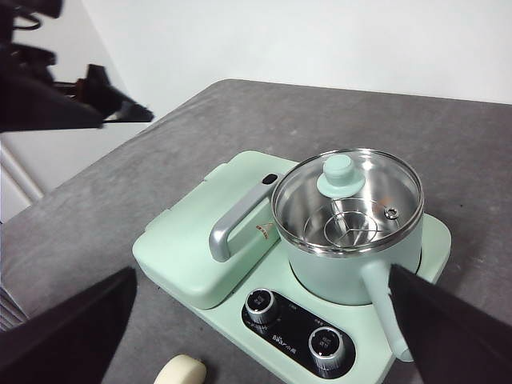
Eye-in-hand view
How far forward must the end effector still travel before its fingertips draw even with the roll seen at (182, 370)? Tell me briefly.

0.192 meters or so.

what's the in-plane offset to the roll seen at (182, 370) from the tool tip's line
Answer in a sentence.

Move 0.088 meters to the left and 0.252 meters down.

